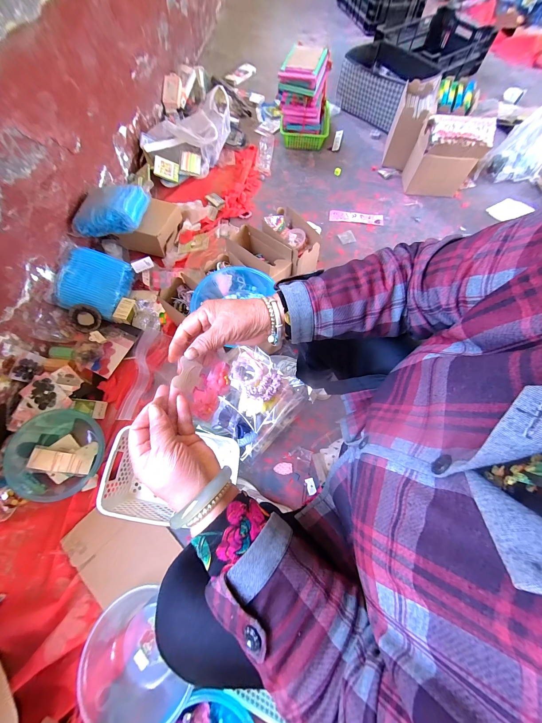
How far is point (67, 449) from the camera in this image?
2.278 feet

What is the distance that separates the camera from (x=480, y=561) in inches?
5.68

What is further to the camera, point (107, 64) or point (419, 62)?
point (419, 62)

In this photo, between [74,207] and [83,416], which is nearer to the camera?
[83,416]

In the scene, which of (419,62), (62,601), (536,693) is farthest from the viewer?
(419,62)

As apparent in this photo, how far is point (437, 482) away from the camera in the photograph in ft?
0.63

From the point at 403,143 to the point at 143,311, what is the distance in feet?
4.51

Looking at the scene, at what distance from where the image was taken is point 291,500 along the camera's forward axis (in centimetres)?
69.7

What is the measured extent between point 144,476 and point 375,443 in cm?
22.9

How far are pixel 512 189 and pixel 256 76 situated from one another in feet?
5.55

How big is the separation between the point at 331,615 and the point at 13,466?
0.87 m

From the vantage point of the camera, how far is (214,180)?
1.21 m

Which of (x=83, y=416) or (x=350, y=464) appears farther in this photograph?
(x=83, y=416)

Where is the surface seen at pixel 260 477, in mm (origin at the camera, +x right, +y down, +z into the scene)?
(-31, 337, 719)

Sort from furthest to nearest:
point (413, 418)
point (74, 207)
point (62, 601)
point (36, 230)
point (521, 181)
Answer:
1. point (521, 181)
2. point (74, 207)
3. point (36, 230)
4. point (62, 601)
5. point (413, 418)

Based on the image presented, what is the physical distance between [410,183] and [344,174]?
1.016 feet

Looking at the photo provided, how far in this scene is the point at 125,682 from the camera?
21.32 inches

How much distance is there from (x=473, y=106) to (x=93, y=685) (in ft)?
7.42

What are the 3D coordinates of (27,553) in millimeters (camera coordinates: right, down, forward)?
(-624, 492, 637)

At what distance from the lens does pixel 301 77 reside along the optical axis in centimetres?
108.8

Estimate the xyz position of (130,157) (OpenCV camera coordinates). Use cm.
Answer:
(-63.5, -91.9, 111.9)

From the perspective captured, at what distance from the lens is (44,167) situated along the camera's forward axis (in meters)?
0.75

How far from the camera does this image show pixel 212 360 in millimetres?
347
